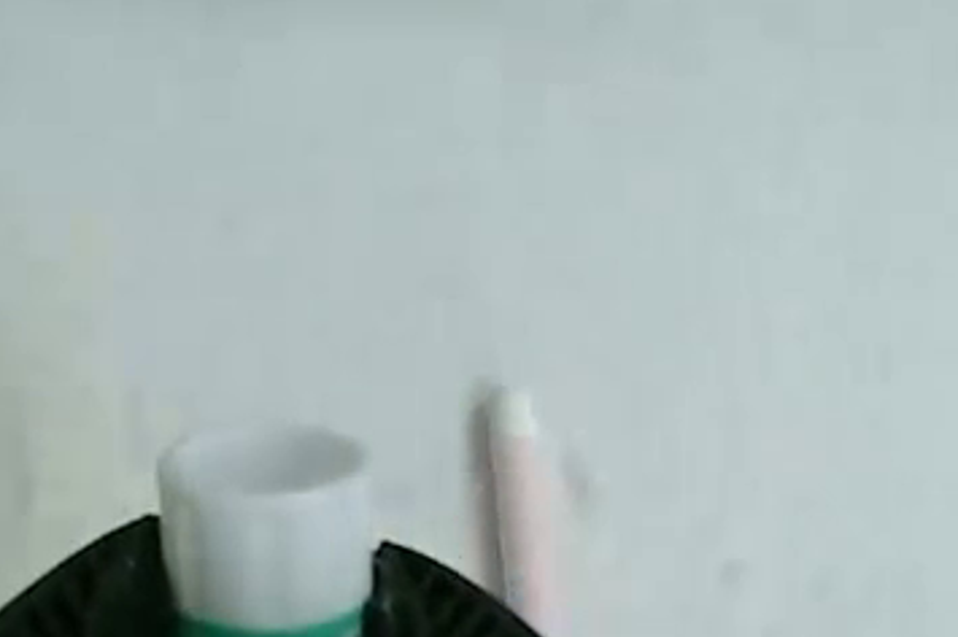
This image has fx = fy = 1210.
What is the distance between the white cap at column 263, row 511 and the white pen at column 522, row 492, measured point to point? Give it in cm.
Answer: 22.8 cm.
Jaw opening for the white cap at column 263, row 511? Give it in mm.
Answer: 22 mm.
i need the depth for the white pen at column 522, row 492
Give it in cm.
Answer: 34.1 cm.
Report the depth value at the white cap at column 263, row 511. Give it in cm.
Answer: 12.3 cm.
